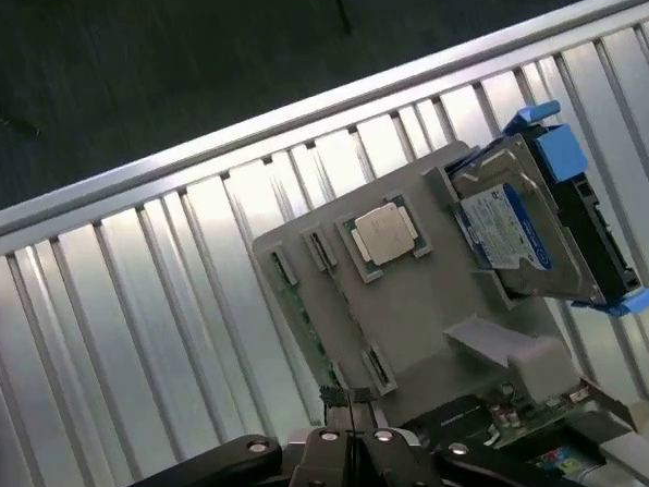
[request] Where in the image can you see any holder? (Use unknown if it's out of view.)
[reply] column 425, row 303
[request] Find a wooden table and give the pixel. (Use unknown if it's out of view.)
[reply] unknown
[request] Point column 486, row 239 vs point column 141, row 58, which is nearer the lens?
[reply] Point column 486, row 239
